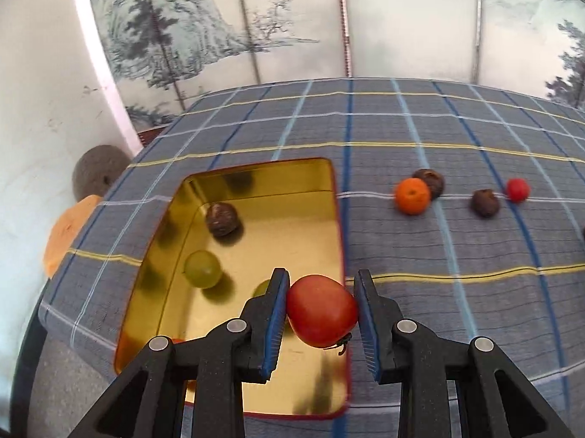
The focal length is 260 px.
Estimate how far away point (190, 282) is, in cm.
21.0
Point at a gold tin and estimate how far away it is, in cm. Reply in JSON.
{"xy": [276, 235], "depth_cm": 26.8}
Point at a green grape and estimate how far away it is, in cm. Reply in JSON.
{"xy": [203, 270], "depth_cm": 20.9}
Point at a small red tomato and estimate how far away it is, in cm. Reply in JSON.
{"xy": [518, 189], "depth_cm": 24.5}
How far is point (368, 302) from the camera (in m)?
0.09
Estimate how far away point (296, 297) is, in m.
0.10
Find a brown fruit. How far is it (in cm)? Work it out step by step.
Pixel: (222, 219)
Endpoints: (213, 202), (229, 233)
Size in the image = √((229 - 213)² + (233 - 202)²) = 35 px
Physical size ≈ 3.7 cm
Distance = focal length · physical size / size in the image = 260 · 3.7 / 35 = 27.5 cm
